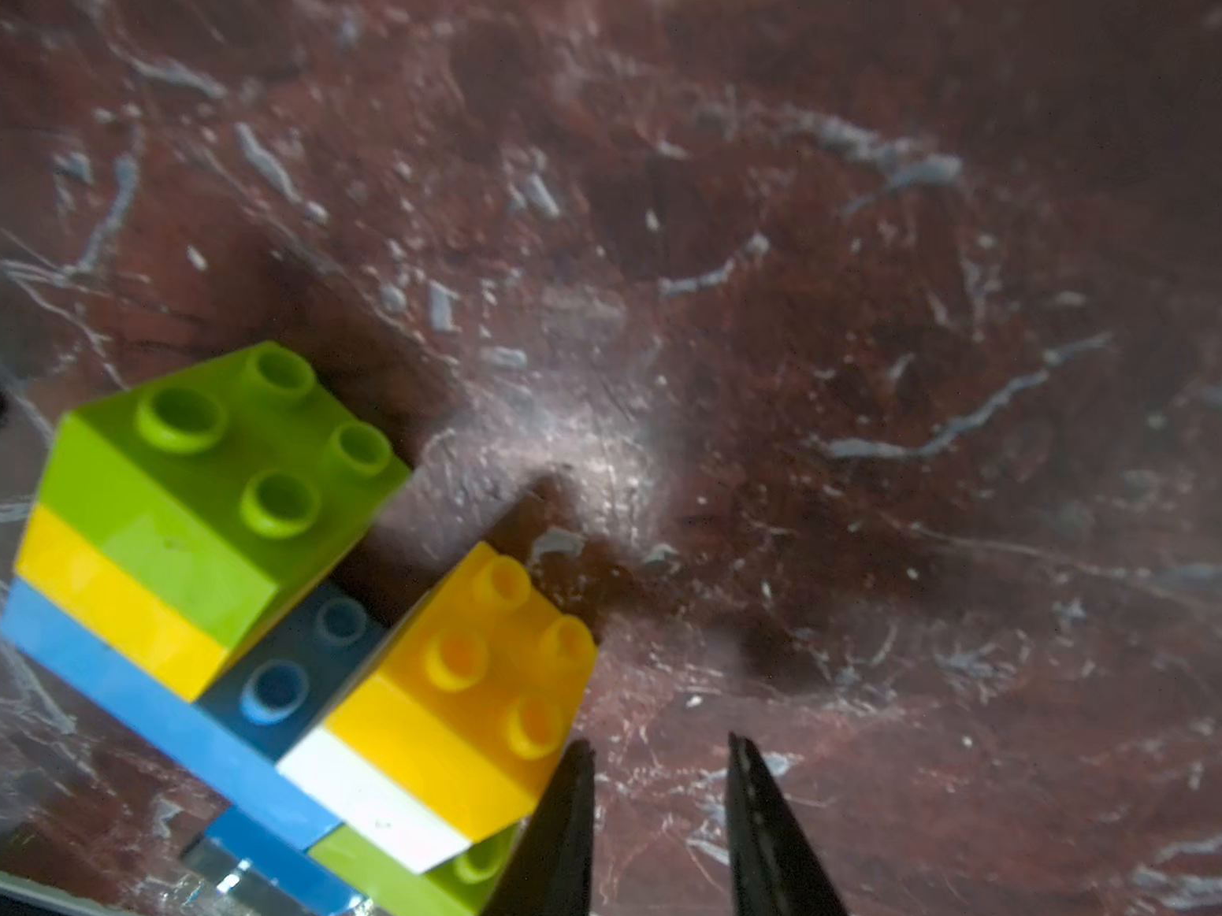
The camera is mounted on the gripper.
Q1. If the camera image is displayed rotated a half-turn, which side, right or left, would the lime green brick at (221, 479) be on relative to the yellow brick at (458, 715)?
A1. Right.

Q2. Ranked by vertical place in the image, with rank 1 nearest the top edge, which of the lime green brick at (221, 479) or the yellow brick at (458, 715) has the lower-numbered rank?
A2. The lime green brick.

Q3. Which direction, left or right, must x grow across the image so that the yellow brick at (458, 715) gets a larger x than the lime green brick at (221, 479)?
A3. Right.

